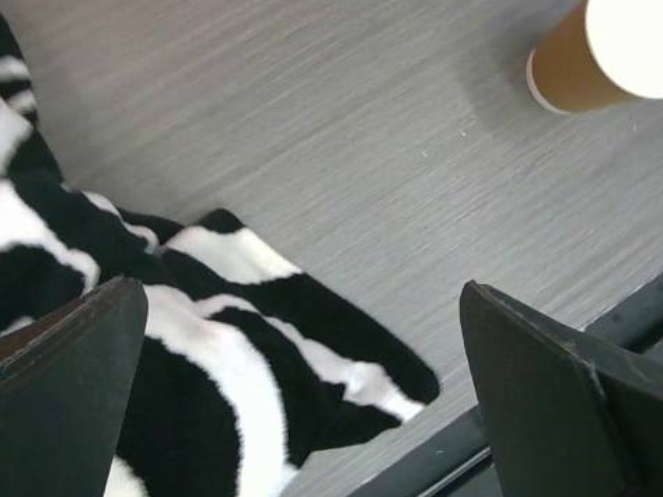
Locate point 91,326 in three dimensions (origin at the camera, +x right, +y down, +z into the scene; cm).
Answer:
(-4.9, 1.6, 11.2)

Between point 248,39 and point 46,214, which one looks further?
point 248,39

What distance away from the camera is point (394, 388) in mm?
374

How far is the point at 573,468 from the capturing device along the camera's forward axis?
91mm

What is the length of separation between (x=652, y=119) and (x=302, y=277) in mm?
309

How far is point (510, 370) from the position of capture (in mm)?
117

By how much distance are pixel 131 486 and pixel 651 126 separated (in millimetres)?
444

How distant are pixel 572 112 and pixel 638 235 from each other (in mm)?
111

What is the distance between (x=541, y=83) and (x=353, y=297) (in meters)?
0.209

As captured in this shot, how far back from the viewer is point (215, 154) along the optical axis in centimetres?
37.3

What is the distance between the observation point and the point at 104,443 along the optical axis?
0.395ft

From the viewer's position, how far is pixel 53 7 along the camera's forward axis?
0.356 m

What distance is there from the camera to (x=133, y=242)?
10.69 inches

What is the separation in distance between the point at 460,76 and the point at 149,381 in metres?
0.308

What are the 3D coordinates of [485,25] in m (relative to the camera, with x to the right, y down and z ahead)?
(0.117, -0.170, 0.415)

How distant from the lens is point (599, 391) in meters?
0.083

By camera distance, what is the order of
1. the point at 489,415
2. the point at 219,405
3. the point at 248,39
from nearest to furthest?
the point at 489,415, the point at 219,405, the point at 248,39

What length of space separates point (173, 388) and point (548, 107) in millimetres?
337

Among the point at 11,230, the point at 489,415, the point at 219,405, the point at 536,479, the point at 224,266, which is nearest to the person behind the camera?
the point at 536,479

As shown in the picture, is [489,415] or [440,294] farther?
[440,294]

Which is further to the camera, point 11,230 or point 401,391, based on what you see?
point 401,391

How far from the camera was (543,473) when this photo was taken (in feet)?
0.335

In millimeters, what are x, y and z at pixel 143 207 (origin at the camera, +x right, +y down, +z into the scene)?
(-126, -27, 364)
